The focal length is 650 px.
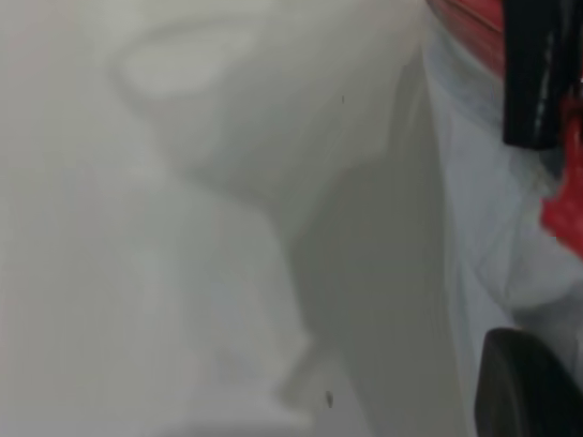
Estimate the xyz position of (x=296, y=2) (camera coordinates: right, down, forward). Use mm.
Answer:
(2, -109, 333)

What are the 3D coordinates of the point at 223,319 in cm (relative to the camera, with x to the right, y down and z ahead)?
(-2.9, 4.4, 28.2)

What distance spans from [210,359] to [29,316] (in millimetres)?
79

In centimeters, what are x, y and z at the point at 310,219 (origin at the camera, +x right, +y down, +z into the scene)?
(0.9, 0.0, 29.8)

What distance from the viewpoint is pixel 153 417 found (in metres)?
0.267

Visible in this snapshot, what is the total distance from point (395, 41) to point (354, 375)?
0.545 ft

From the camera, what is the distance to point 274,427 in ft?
0.878

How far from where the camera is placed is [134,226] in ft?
0.961

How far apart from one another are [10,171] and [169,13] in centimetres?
10.8

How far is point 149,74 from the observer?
0.316 m

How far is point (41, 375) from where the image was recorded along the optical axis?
0.271 m

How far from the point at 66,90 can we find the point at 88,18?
4.0cm

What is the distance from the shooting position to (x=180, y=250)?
0.290 meters

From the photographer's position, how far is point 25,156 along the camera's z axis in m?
0.300

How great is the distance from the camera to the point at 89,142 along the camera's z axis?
0.997 ft

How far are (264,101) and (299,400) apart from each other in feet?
0.459

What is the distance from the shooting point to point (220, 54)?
0.322 meters
